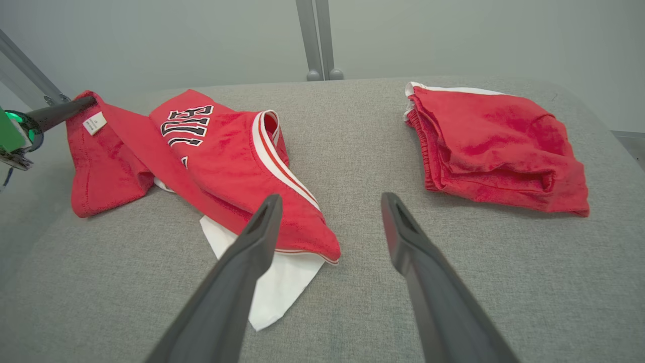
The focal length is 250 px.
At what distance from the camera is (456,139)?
0.22 m

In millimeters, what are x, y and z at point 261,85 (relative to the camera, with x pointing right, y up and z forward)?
(-109, 174, 451)

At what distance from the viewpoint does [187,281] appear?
23.0cm

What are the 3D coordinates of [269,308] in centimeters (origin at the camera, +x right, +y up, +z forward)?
(-4.3, -10.7, 20.7)

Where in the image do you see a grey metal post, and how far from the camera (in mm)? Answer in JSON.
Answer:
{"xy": [308, 30], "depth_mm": 626}

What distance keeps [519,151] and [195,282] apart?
1.038 ft

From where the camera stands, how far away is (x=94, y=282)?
0.24 m

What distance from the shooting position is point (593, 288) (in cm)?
18.7

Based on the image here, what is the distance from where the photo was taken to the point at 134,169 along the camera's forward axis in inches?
11.45

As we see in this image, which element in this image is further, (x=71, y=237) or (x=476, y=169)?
(x=71, y=237)

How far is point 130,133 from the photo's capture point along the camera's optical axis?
0.29 metres

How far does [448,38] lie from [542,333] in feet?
2.06

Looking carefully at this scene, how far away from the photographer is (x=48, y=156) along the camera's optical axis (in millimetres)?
387

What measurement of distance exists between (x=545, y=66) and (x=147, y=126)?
84.6 cm

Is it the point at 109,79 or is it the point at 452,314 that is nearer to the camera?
the point at 452,314

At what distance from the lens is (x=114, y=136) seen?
30.9 centimetres

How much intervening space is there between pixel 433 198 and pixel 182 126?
0.933ft

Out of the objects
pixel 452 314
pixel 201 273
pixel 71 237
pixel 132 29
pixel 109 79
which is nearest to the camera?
pixel 452 314
